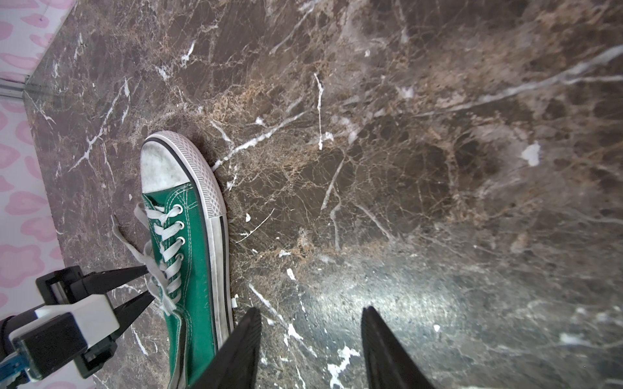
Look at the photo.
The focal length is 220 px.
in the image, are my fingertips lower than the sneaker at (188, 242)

yes

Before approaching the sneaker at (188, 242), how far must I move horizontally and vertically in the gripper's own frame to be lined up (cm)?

12.5 to the left, then 5.7 down

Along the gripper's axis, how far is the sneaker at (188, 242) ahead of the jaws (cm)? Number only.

12.2

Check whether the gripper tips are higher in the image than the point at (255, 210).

no

